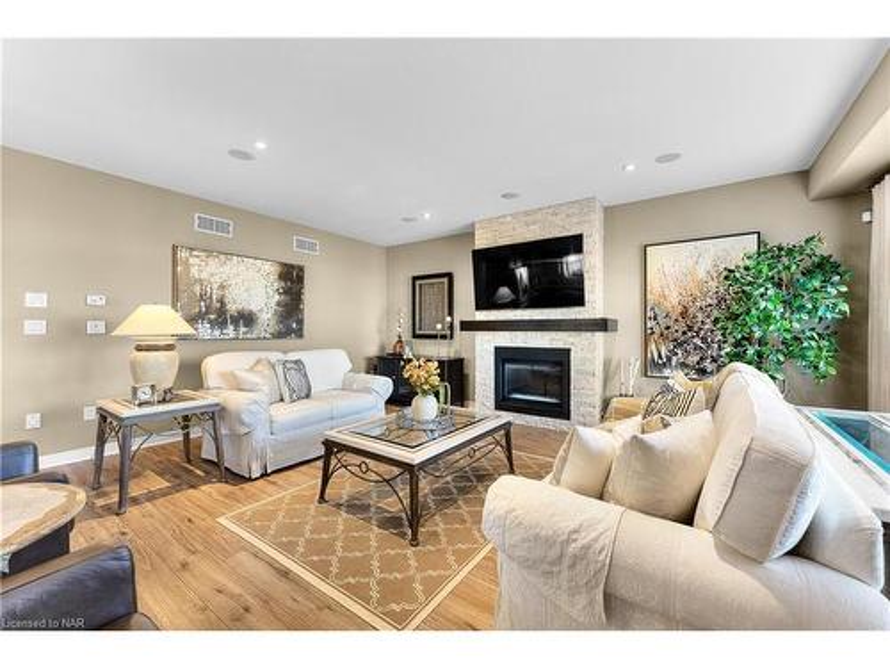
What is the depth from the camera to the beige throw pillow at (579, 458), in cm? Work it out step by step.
Edge pixels: (598, 427), (576, 493)
True size parallel to the image plane ≈ 23.3 cm
Size in pixels = √((598 − 576)² + (493 − 427)²) = 70 px
Focal length ≈ 370 px
Depth = focal length × true size ÷ size in pixels = 370 × 23.3 ÷ 70 = 123.2 cm
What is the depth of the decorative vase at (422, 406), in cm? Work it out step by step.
Edge pixels: (410, 408), (438, 408)
True size parallel to the image plane ≈ 20.3 cm
Size in pixels = 438 − 410 = 28 px
Depth = focal length × true size ÷ size in pixels = 370 × 20.3 ÷ 28 = 268.2 cm
